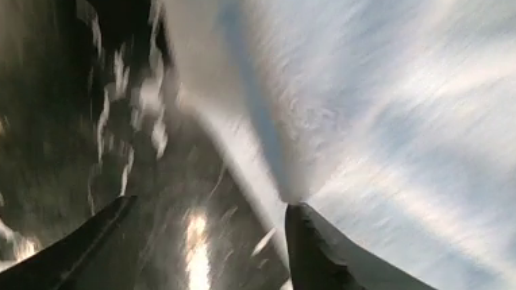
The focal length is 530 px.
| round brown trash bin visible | no |
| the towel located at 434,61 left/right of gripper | right |
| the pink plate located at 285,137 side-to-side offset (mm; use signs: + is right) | not in view |
